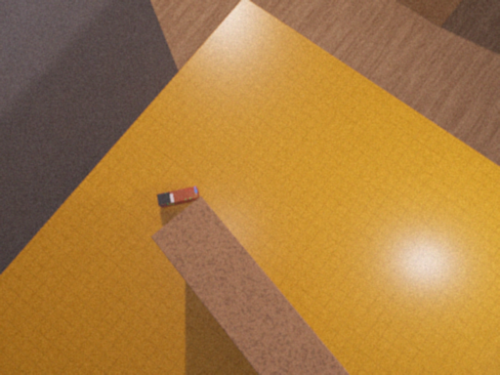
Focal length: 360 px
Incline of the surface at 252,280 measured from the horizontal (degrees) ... 0°
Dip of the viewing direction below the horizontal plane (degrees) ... 78°
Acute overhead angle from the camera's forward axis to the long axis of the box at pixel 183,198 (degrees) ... 82°
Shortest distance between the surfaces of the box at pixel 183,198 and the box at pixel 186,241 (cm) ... 4.2 cm
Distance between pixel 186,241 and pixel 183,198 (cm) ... 19.5 cm
